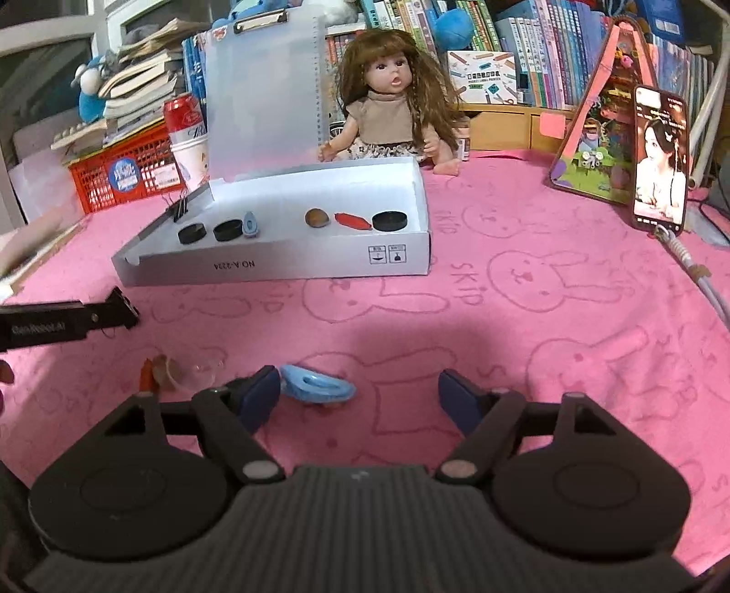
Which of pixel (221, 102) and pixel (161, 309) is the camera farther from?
pixel (221, 102)

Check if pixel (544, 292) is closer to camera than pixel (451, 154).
yep

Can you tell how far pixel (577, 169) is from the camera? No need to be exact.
~35 cm

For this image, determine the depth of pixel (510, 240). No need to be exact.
~28 cm

